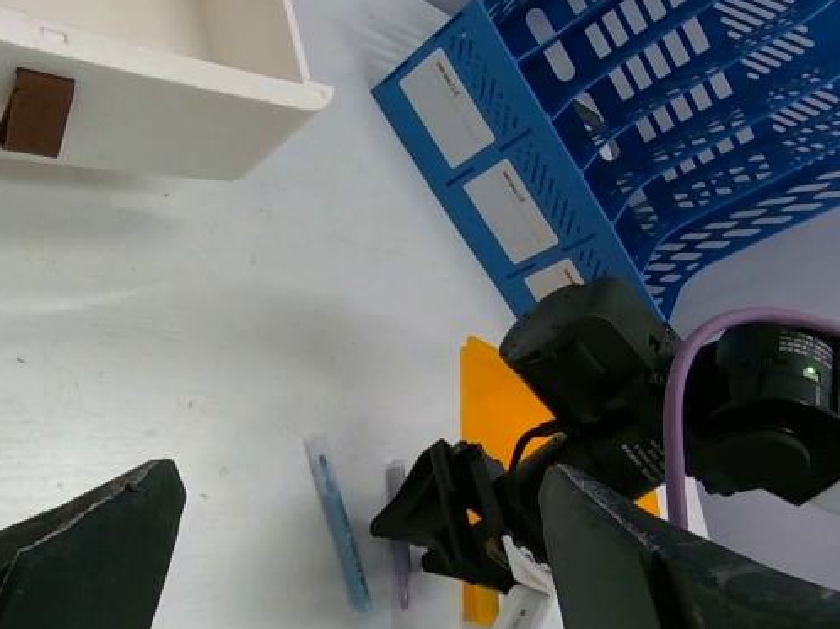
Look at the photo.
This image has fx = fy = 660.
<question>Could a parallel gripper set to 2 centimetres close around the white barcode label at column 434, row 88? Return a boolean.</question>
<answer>False</answer>
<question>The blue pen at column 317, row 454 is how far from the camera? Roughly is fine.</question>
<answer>Approximately 45 centimetres</answer>
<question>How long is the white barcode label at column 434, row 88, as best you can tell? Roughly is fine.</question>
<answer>Approximately 9 centimetres</answer>
